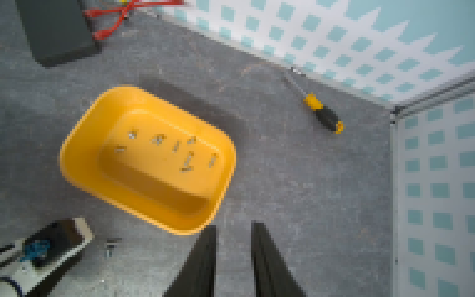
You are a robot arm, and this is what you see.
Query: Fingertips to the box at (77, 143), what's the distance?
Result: The box at (77, 143) lies roughly 30.5 cm from the fingertips.
